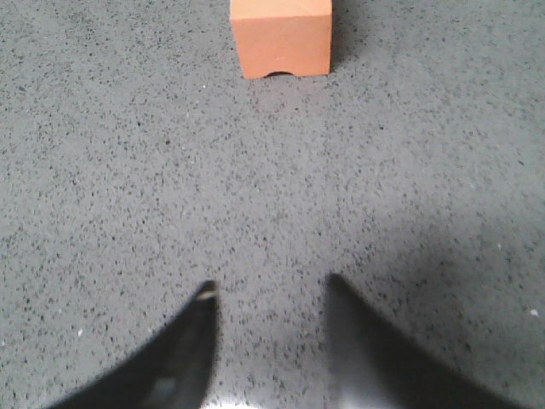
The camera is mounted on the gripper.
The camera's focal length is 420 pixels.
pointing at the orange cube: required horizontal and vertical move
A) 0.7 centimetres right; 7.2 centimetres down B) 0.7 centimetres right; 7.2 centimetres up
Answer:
B) 0.7 centimetres right; 7.2 centimetres up
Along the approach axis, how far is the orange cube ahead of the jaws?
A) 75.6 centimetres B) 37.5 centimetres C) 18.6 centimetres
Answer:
C) 18.6 centimetres
